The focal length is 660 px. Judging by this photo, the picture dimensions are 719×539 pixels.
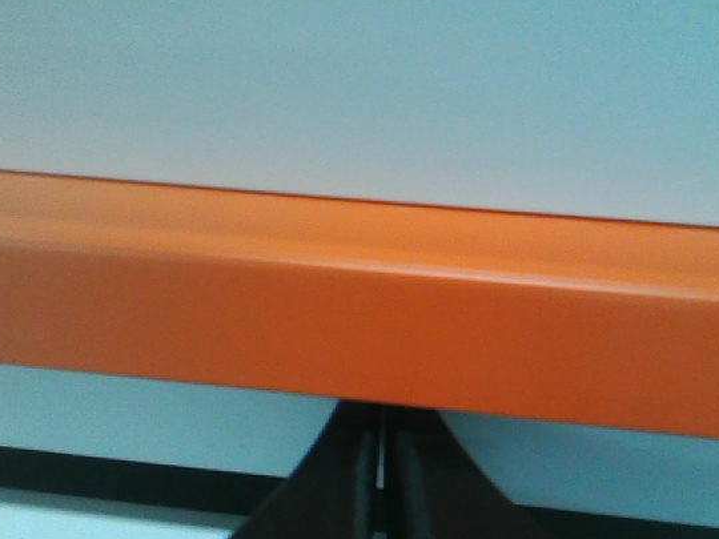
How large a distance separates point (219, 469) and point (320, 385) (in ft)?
0.237

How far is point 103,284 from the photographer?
3.46 inches

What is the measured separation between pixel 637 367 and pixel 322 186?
0.050m

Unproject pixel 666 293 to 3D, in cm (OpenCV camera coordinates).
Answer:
(3.6, 0.3, 7.6)

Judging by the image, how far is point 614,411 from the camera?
0.268 feet

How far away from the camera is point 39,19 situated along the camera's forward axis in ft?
0.310

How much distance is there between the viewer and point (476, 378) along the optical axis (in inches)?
3.27

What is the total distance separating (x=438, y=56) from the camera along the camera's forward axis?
0.282 feet

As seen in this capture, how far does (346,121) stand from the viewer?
0.093 m

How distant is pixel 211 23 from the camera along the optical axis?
0.090 metres

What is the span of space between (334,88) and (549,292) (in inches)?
1.58

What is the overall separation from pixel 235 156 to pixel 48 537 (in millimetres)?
98

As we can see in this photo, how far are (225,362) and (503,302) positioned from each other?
0.038 metres

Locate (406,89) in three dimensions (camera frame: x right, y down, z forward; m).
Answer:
(0.006, -0.024, 0.089)

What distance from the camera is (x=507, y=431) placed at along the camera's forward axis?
12.9 centimetres

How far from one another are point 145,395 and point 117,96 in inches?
2.75

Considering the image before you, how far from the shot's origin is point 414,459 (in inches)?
3.49

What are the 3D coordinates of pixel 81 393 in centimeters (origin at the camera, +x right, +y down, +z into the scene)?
(-6.0, 2.7, 14.5)
